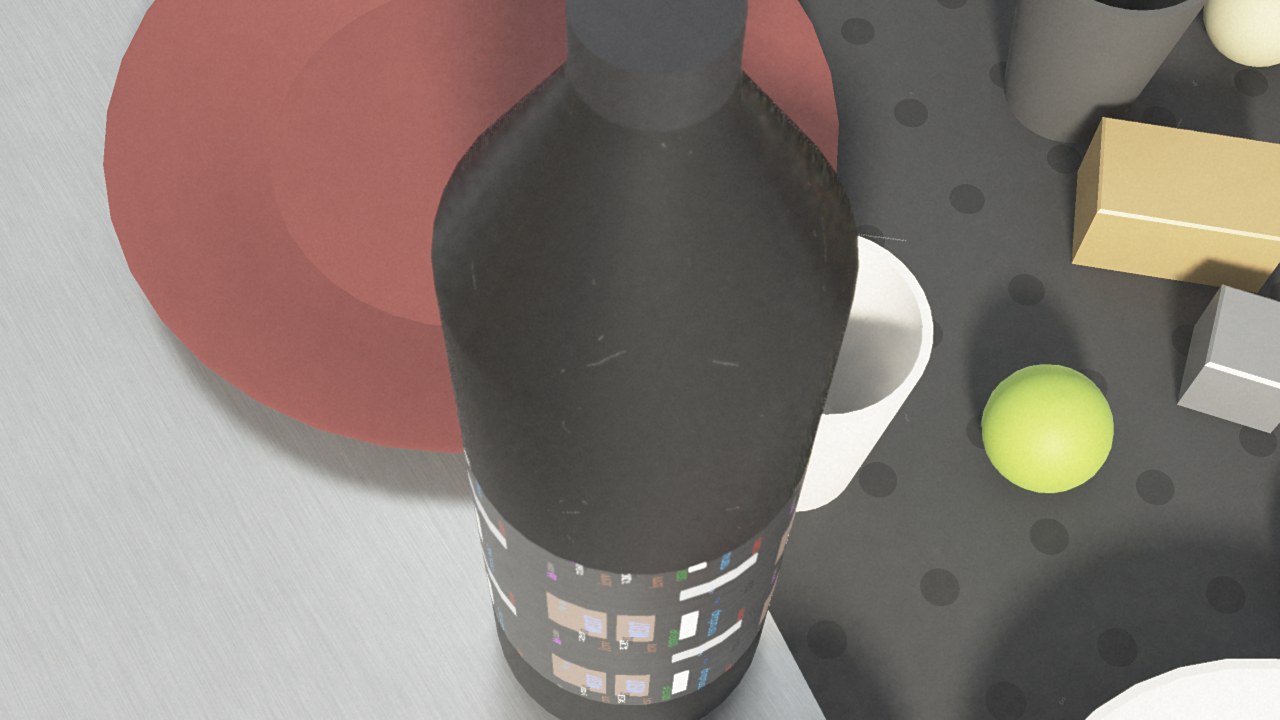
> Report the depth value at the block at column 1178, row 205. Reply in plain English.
Measured from the camera, the block at column 1178, row 205 is 0.585 m away.
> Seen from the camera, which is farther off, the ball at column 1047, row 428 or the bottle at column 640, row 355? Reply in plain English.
Looking at the ball at column 1047, row 428 and the bottle at column 640, row 355, the one further back is the ball.
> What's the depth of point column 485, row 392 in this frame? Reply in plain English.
The camera's distance to point column 485, row 392 comes out to 0.341 m.
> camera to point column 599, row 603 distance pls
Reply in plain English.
The camera's distance to point column 599, row 603 comes out to 0.419 m.
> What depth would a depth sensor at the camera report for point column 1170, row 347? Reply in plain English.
The distance between the lens and point column 1170, row 347 is 0.602 m.
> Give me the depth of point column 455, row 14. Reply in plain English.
Point column 455, row 14 sits 0.657 m from the camera.
